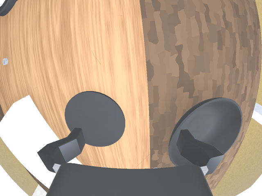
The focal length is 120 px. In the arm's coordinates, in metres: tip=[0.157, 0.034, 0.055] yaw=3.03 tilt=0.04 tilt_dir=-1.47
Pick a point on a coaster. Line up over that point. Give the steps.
Coaster: at (95, 118)
Going straight down, the gripper lands at: (131, 116)
Offset right in the image ≈ -0.052 m
Offset up in the image ≈ -0.002 m
Image right, in the arm's axes = (cos(yaw), sin(yaw)) = (cos(3.03), sin(3.03)) = (-0.994, 0.111)
Image up, in the arm's axes = (-sin(yaw), cos(yaw)) = (-0.111, -0.994)
Move = offset right * image right + offset up * image up = -0.052 * (-0.994, 0.111) + (-0.002) * (-0.111, -0.994) = (0.052, -0.004) m
Goal = tip + move = (0.157, 0.034) + (0.052, -0.004) = (0.209, 0.030) m
Length of the move = sqrt(0.052^2 + (-0.004)^2) = 0.052 m
Lined up before the move (within 0.02 m)? 0.052 >= 0.02, so no
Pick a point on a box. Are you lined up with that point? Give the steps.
Box: at (29, 137)
Going straight down, the gripper lands at: (131, 116)
Offset right in the image ≈ -0.172 m
Offset up in the image ≈ -0.031 m
Image right, in the arm's axes = (cos(yaw), sin(yaw)) = (cos(3.03), sin(3.03)) = (-0.994, 0.111)
Image up, in the arm's axes = (-sin(yaw), cos(yaw)) = (-0.111, -0.994)
Move = offset right * image right + offset up * image up = -0.172 * (-0.994, 0.111) + (-0.031) * (-0.111, -0.994) = (0.174, 0.012) m
Goal = tip + move = (0.157, 0.034) + (0.174, 0.012) = (0.331, 0.046) m
Length of the move = sqrt(0.174^2 + 0.012^2) = 0.174 m
Lined up (within 0.02 m)? 0.174 >= 0.02, so no
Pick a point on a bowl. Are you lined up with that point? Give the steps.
Bowl: at (208, 126)
Going straight down, the gripper lands at: (131, 116)
Offset right in the image ≈ 0.132 m
Offset up in the image ≈ -0.019 m
Image right, in the arm's axes = (cos(yaw), sin(yaw)) = (cos(3.03), sin(3.03)) = (-0.994, 0.111)
Image up, in the arm's axes = (-sin(yaw), cos(yaw)) = (-0.111, -0.994)
Move = offset right * image right + offset up * image up = 0.132 * (-0.994, 0.111) + (-0.019) * (-0.111, -0.994) = (-0.129, 0.034) m
Goal = tip + move = (0.157, 0.034) + (-0.129, 0.034) = (0.028, 0.068) m
Length of the move = sqrt((-0.129)^2 + 0.034^2) = 0.133 m
Lined up (within 0.02 m)? 0.133 >= 0.02, so no
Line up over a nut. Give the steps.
Nut: at (5, 61)
Going straight down, the gripper lands at: (131, 116)
Offset right in the image ≈ -0.241 m
Offset up in the image ≈ 0.100 m
Image right, in the arm's axes = (cos(yaw), sin(yaw)) = (cos(3.03), sin(3.03)) = (-0.994, 0.111)
Image up, in the arm's axes = (-sin(yaw), cos(yaw)) = (-0.111, -0.994)
Move = offset right * image right + offset up * image up = -0.241 * (-0.994, 0.111) + 0.100 * (-0.111, -0.994) = (0.228, -0.126) m
Goal = tip + move = (0.157, 0.034) + (0.228, -0.126) = (0.385, -0.092) m
Length of the move = sqrt(0.228^2 + (-0.126)^2) = 0.260 m
Lined up before the move (within 0.02 m)? 0.260 >= 0.02, so no
